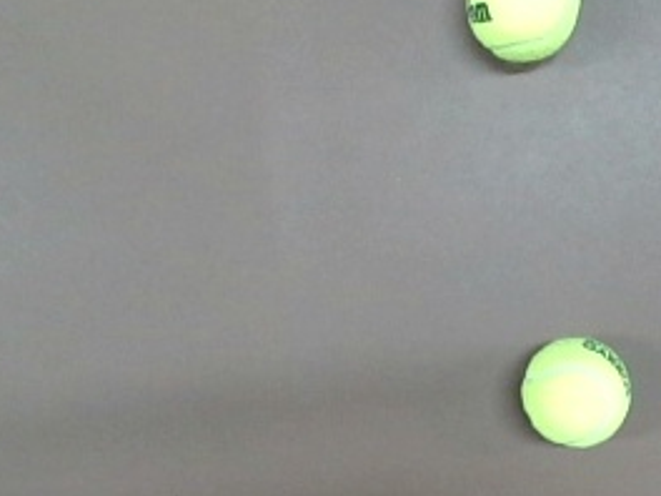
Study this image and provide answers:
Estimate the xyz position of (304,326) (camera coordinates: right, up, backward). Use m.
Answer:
(-0.016, -0.053, -0.647)

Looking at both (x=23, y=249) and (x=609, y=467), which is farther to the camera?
(x=23, y=249)

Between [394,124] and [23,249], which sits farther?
[23,249]

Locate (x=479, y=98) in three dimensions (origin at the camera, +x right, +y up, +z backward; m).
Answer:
(0.096, 0.094, -0.623)

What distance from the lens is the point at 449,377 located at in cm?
63.1

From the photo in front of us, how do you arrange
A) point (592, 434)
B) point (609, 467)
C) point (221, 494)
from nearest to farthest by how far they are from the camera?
point (592, 434) → point (609, 467) → point (221, 494)

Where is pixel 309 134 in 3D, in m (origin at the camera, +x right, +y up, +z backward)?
(-0.011, 0.071, -0.642)

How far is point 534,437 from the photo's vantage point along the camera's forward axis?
62.2 cm

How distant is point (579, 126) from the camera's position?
613mm

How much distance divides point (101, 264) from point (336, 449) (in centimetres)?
19.7

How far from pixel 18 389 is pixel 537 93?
0.396 metres

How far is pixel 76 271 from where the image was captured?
671 mm

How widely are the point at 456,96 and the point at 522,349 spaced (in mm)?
167

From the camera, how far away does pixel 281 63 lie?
2.111 ft

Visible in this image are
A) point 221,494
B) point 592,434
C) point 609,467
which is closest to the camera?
point 592,434

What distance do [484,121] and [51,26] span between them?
0.283 metres

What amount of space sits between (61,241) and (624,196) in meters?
0.369

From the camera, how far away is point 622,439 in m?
0.612

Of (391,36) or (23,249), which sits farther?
(23,249)

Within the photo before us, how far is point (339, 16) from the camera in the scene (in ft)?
2.087

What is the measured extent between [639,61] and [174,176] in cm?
30.7

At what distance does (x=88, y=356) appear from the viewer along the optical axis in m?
0.672

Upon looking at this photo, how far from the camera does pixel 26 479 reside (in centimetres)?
68.2
